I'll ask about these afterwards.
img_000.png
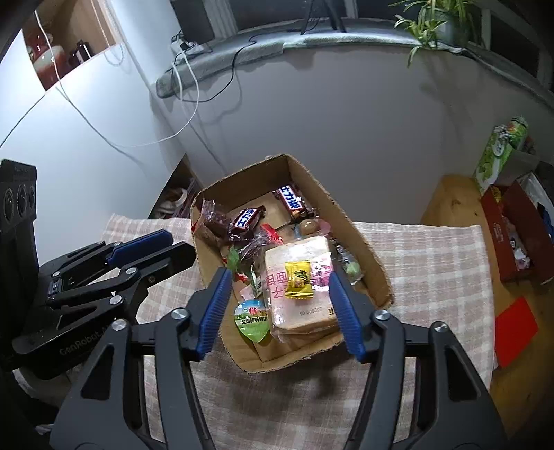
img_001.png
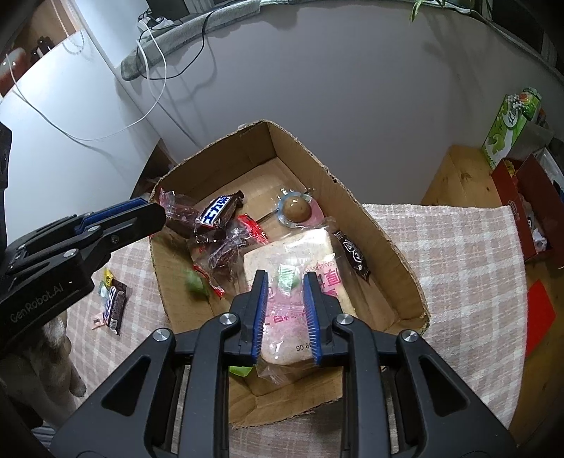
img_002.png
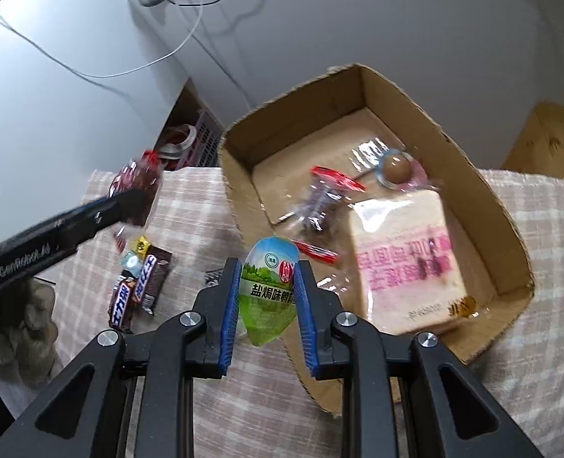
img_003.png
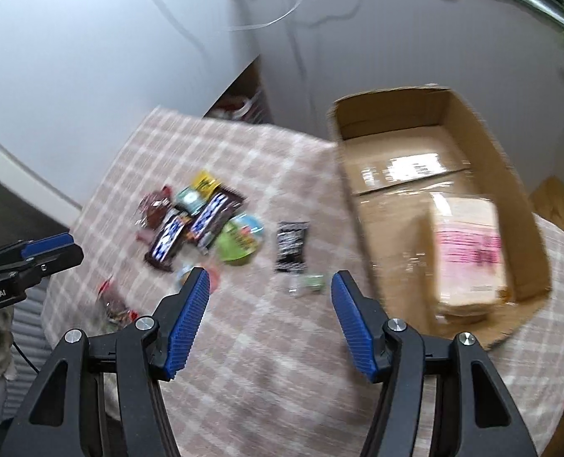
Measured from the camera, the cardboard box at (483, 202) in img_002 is 16 cm away.
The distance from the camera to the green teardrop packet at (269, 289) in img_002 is 11 cm.
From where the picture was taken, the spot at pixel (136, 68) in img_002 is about 48 cm away.
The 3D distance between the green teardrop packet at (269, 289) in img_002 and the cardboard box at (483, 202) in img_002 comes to 17 cm.
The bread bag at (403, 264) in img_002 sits 18 cm from the camera.
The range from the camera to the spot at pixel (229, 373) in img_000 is 21 cm.
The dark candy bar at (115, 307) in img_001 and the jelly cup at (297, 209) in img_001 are 28 cm apart.
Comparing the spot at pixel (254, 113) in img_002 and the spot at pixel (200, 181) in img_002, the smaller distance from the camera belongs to the spot at pixel (254, 113) in img_002.
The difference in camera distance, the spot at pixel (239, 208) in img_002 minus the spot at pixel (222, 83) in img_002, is -44 cm.
